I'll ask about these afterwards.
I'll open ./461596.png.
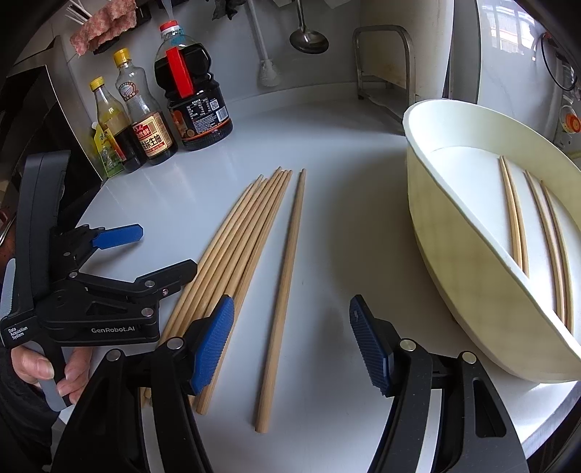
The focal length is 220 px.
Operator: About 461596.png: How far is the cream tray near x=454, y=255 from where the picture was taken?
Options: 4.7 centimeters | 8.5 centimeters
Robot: 8.5 centimeters
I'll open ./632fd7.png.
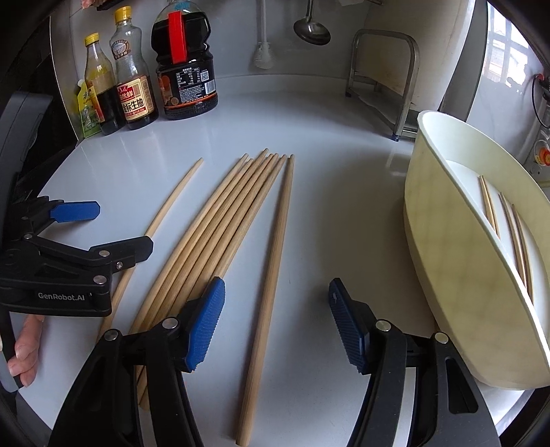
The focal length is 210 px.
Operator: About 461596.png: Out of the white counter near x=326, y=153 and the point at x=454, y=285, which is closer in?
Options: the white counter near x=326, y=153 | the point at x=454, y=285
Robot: the point at x=454, y=285
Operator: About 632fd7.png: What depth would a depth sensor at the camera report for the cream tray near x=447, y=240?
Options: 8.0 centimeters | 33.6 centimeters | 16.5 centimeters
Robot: 8.0 centimeters
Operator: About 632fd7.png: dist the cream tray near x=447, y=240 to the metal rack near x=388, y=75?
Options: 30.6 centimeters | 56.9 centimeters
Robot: 30.6 centimeters
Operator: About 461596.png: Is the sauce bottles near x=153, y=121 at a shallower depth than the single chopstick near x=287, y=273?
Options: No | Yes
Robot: No
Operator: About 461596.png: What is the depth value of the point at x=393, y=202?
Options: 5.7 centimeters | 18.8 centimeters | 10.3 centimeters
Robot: 18.8 centimeters
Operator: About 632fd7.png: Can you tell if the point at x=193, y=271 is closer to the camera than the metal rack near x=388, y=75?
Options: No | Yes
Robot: Yes
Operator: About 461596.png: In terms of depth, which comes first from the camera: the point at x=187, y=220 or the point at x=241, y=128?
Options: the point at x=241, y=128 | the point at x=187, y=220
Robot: the point at x=187, y=220
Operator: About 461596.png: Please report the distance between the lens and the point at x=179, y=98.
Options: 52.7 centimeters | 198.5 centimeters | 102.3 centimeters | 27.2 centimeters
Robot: 27.2 centimeters
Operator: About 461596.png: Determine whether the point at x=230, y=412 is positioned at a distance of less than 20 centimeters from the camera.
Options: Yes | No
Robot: Yes
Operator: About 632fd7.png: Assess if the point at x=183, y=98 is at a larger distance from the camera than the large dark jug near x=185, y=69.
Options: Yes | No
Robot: Yes
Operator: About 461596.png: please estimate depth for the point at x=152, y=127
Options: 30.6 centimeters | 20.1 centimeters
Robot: 30.6 centimeters
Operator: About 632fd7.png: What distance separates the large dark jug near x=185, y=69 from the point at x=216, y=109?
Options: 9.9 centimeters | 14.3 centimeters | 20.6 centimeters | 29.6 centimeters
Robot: 9.9 centimeters
